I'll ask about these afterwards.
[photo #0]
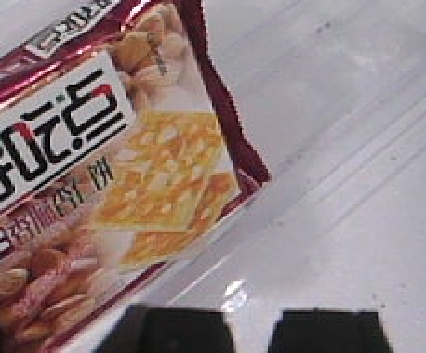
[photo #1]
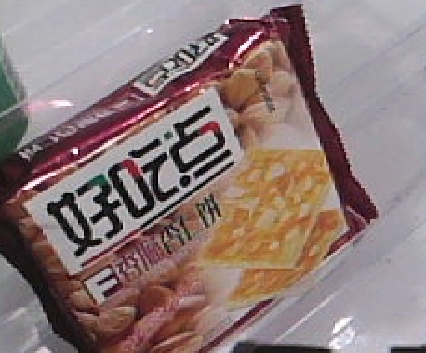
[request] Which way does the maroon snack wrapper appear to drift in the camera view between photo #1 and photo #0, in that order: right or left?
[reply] left
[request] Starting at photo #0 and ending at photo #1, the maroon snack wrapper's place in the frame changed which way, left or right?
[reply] right
